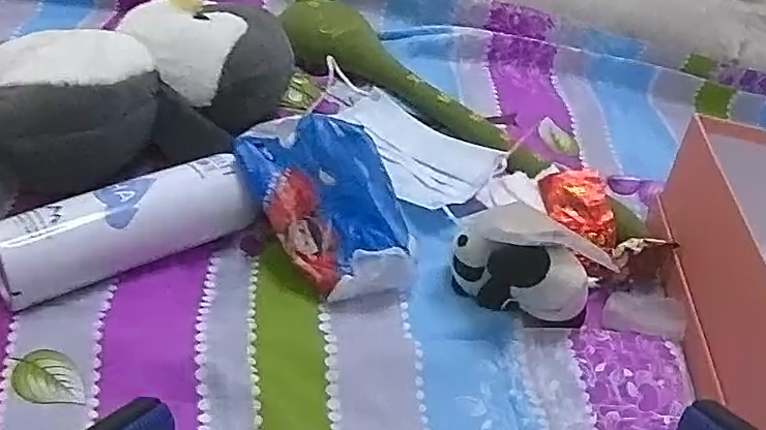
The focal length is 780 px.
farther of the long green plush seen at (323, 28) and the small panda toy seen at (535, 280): the long green plush
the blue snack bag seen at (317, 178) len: 14.1 cm
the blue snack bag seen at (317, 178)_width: 9.1 cm
